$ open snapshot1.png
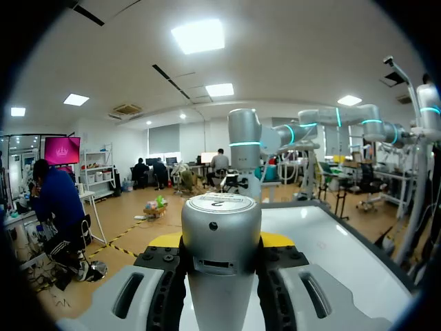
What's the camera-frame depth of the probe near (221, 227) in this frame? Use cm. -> 7
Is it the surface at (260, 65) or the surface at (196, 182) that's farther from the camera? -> surface at (196, 182)
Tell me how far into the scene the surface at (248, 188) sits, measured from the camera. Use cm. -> 45
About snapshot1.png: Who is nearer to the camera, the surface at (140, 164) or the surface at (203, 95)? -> surface at (203, 95)
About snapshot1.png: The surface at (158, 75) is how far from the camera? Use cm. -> 206
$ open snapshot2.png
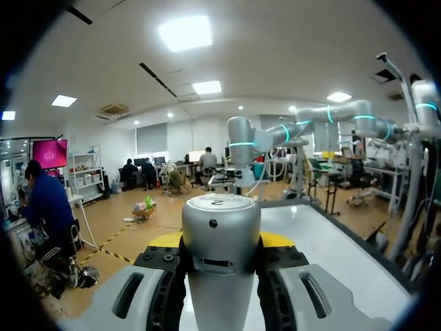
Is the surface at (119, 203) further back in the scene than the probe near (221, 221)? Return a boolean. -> True
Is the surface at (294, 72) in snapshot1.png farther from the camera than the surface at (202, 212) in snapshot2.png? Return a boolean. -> True
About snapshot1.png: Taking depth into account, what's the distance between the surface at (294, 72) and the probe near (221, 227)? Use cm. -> 313
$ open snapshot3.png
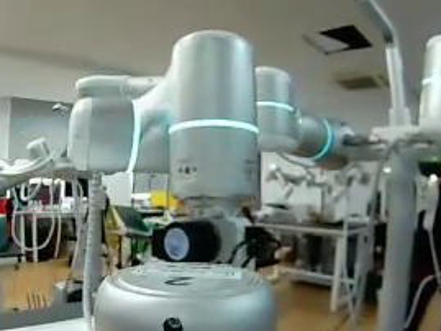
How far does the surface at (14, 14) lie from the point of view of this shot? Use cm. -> 257
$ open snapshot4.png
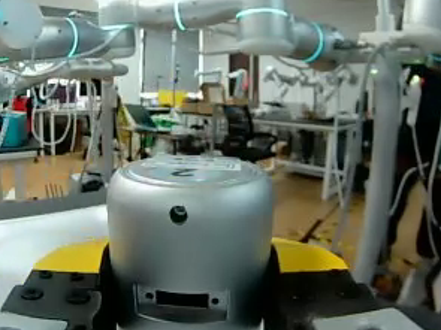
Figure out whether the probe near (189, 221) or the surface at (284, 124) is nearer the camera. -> probe near (189, 221)
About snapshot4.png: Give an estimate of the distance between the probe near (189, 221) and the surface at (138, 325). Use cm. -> 4
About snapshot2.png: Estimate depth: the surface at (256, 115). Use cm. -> 484
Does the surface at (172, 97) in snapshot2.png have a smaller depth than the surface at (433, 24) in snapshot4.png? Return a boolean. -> False
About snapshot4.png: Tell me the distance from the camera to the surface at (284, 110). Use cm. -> 371
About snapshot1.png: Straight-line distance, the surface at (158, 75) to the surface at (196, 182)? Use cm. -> 278
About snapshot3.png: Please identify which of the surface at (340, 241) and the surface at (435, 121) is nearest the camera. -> surface at (435, 121)
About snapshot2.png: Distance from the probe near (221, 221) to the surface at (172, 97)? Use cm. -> 398
